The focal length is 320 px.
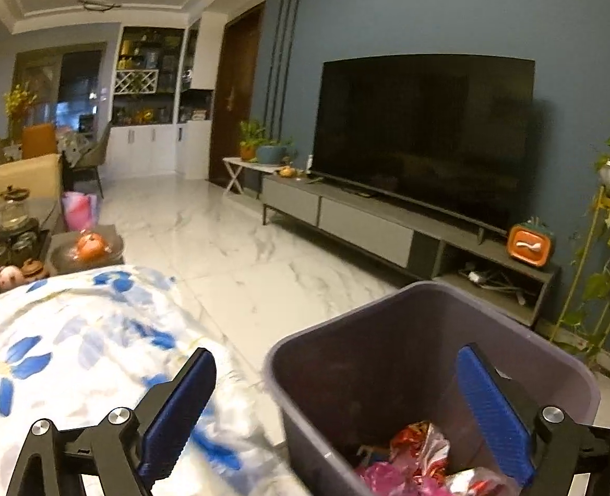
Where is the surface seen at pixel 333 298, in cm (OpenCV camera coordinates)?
(13.2, 24.0, 149.0)

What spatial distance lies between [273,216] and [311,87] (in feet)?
3.69

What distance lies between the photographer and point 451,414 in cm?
32.3

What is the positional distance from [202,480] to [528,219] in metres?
1.61

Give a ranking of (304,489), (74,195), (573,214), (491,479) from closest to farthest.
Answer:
(304,489) → (491,479) → (573,214) → (74,195)

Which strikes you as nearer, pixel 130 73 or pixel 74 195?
pixel 74 195

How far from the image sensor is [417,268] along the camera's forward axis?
55.02 inches

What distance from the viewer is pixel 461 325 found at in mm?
308

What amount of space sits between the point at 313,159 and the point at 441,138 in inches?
39.53

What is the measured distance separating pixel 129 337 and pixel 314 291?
132.9 cm

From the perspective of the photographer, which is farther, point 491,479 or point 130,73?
point 130,73

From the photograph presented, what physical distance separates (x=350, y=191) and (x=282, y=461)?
1.91 m

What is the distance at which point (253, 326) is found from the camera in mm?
1243

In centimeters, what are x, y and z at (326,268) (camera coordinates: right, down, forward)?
(12.4, 11.4, 181.1)

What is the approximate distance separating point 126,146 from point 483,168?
4.61 metres

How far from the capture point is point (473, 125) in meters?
1.26

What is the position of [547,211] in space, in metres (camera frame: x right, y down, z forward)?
(1.120, -0.189, 1.162)

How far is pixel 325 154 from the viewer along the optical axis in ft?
6.96

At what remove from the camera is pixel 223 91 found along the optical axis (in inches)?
149.62

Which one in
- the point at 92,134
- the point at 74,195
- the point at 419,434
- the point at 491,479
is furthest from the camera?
the point at 92,134

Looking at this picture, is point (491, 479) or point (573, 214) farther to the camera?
point (573, 214)

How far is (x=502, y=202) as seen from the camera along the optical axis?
1221 millimetres

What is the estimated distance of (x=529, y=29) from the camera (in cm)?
99.7
